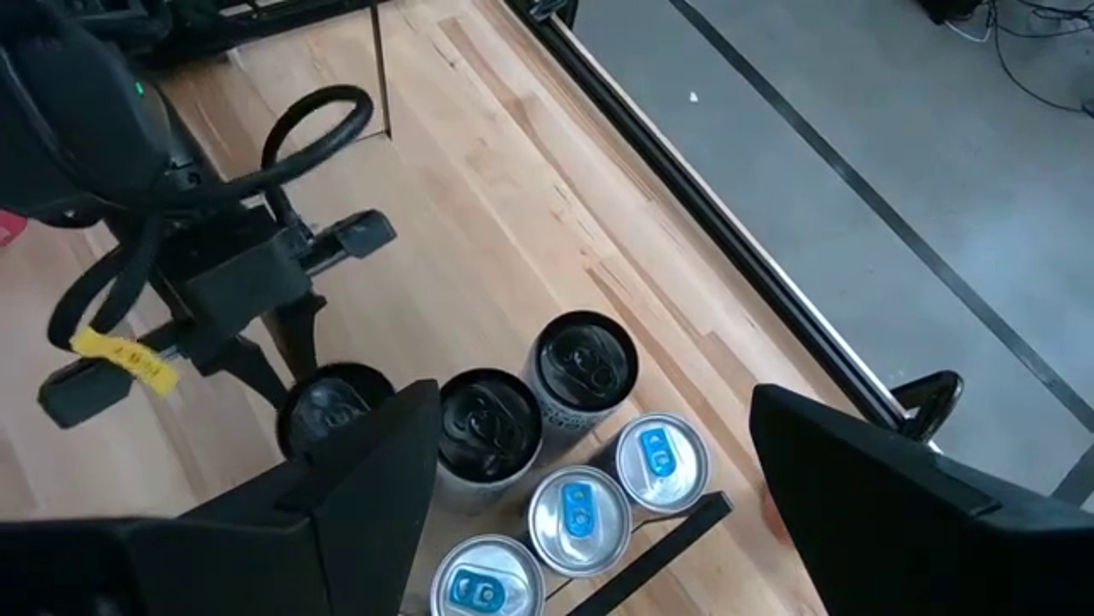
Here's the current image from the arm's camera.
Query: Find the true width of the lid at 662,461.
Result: The lid at 662,461 has a width of 5 cm.
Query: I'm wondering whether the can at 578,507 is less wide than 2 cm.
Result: No.
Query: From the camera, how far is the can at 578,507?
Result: The can at 578,507 appears at a camera distance of 27 cm.
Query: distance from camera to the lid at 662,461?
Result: The distance between the camera and the lid at 662,461 comes out to 29 cm.
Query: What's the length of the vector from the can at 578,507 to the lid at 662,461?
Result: Measured point to point, the can at 578,507 and the lid at 662,461 are 5 cm apart.
